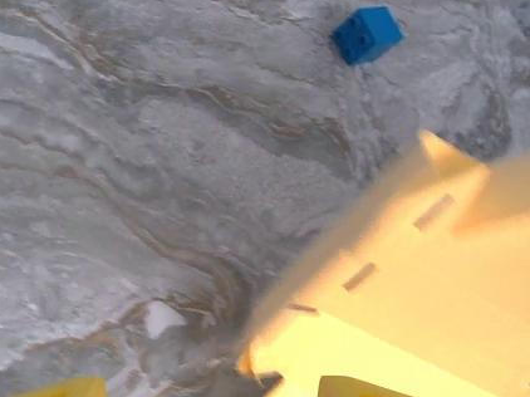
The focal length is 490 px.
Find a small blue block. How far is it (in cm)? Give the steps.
Position in the image: (369, 32)
Endpoints: (340, 52), (392, 17)
Apparent size = √((392 − 340)² + (52 − 17)²) = 63 px
Physical size ≈ 4.9 cm
Distance = focal length × physical size / apparent size = 490 × 4.9 / 63 = 38.1 cm
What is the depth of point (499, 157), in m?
0.466
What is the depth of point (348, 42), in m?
0.394
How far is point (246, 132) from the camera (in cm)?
32.6
